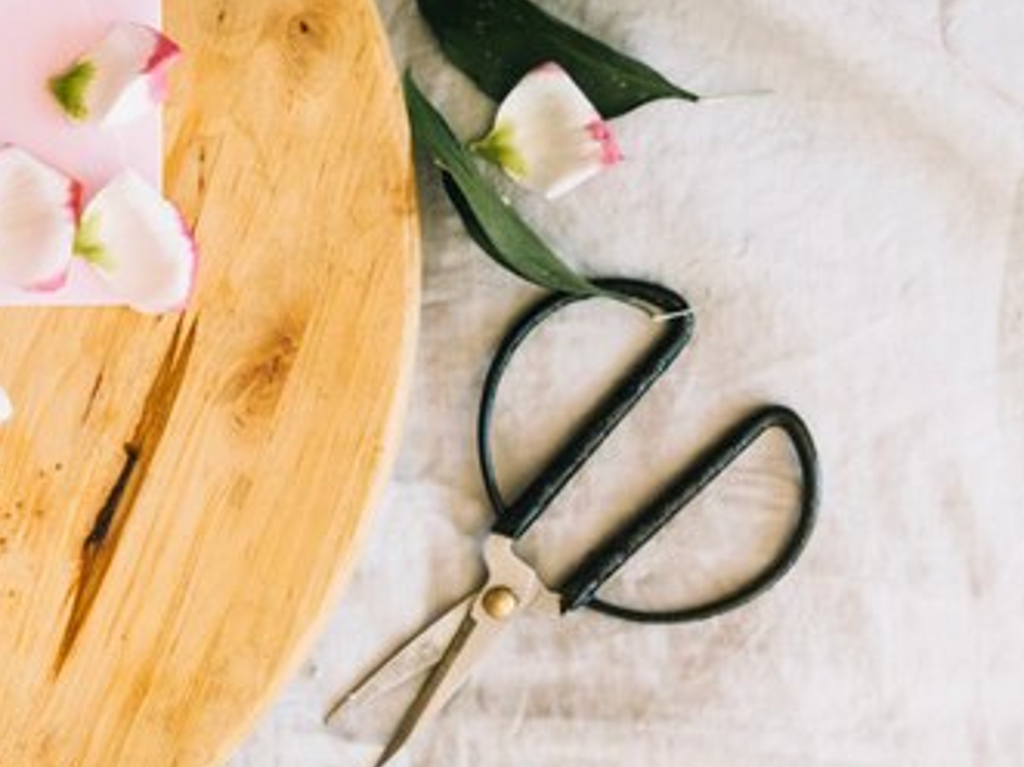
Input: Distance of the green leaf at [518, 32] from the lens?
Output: 28.8 inches
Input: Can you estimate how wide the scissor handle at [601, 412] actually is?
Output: 1.6 inches
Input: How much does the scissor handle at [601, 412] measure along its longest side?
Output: 3.2 inches
